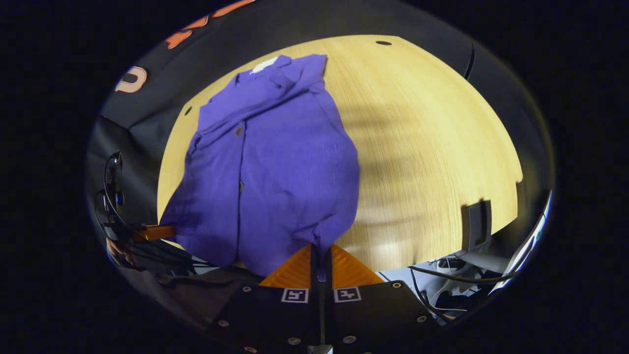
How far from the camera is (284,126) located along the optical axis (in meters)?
0.23

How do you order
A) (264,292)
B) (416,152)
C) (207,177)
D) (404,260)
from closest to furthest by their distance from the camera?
(264,292)
(404,260)
(416,152)
(207,177)

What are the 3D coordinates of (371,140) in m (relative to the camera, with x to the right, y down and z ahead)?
(0.078, -0.065, 0.202)

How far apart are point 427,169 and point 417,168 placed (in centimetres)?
1.5

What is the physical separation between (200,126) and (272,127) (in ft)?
0.78

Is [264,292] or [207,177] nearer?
[264,292]

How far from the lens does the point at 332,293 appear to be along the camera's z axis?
0.06 meters

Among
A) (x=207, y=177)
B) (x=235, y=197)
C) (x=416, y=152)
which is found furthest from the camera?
(x=207, y=177)

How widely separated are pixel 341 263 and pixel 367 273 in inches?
0.95

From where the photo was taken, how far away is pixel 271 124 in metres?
0.24

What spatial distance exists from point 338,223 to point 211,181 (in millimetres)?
239

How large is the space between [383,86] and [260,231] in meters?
0.34

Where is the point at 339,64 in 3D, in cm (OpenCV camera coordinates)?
(5.7, -31.2, 26.4)

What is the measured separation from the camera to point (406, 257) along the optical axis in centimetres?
15.5

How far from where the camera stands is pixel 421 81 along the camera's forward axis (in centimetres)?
19.6

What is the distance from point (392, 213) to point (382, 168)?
0.07m

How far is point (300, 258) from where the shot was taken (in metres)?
0.12

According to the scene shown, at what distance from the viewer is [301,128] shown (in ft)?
0.74

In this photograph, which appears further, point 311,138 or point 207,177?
point 207,177

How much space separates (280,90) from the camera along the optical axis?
23.3 cm

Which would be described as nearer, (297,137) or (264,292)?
(264,292)

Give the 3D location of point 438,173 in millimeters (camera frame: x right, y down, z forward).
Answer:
(165, -14, 165)

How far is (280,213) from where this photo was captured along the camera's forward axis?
196 millimetres
